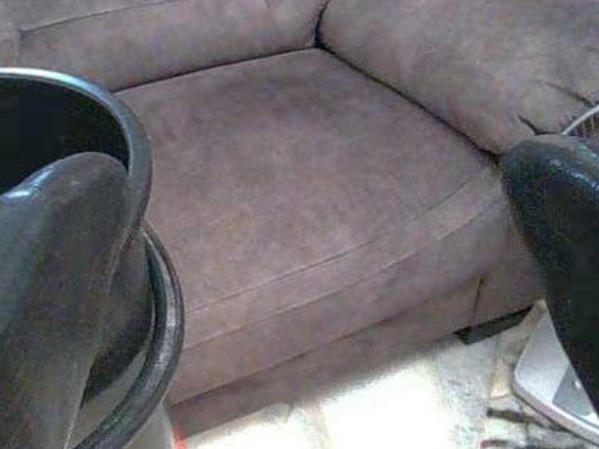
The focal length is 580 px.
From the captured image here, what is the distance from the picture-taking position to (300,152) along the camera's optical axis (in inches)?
29.12

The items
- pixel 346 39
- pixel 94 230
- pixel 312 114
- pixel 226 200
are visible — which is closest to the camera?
pixel 94 230

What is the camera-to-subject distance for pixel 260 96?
859 millimetres

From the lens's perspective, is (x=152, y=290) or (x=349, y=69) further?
(x=349, y=69)

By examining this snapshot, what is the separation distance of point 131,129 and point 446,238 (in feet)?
1.762

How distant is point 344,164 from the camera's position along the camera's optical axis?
0.729 meters

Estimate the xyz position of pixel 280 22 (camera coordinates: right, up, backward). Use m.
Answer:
(-0.033, 0.355, -0.997)

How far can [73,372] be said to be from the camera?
0.247 ft

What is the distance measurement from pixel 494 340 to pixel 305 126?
538mm

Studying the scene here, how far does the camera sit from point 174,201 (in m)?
0.679

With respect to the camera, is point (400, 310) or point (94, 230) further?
point (400, 310)

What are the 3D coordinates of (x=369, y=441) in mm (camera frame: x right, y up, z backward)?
(104, -325, -901)

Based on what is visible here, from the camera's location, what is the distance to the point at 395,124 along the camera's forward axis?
79.6cm

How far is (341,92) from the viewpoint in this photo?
86.7 centimetres

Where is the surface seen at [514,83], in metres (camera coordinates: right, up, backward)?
(0.256, 0.170, -0.710)

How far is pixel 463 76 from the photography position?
76.3 cm

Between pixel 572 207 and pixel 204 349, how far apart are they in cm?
60.2

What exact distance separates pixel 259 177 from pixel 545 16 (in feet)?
1.365

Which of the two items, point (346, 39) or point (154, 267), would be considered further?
point (346, 39)

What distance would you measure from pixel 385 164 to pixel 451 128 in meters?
0.125

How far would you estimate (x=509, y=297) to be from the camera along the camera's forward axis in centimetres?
94.2

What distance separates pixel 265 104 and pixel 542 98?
364mm

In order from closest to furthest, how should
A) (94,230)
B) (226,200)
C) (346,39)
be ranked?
(94,230), (226,200), (346,39)
